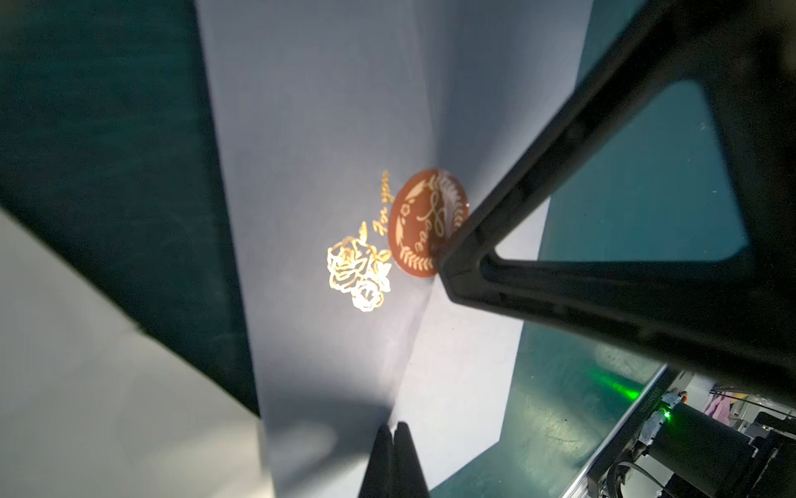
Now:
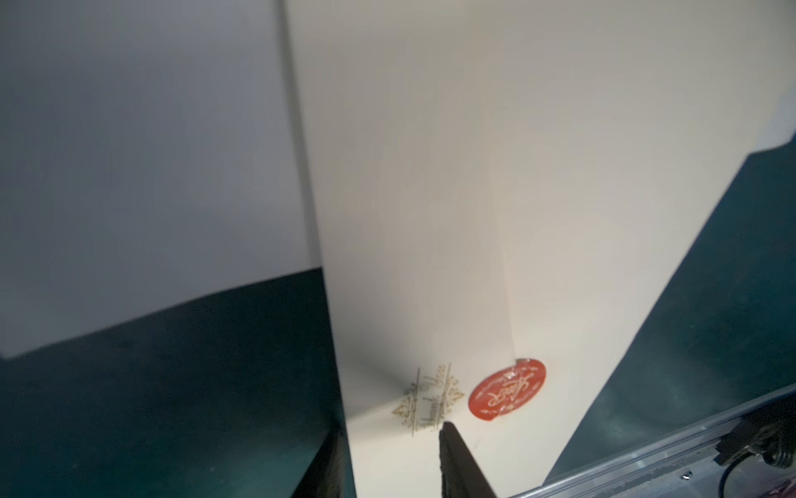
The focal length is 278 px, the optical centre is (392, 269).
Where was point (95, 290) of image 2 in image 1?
out of view
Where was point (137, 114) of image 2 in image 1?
out of view
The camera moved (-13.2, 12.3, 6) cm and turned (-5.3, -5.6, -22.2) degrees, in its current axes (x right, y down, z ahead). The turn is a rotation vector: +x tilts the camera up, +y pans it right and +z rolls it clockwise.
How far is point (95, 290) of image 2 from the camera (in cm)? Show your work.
Same point in image 1: out of view, so can't triangulate
Depth ~ 5.2 cm
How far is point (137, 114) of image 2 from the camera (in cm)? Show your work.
Same point in image 1: out of view, so can't triangulate
Depth ~ 4.0 cm
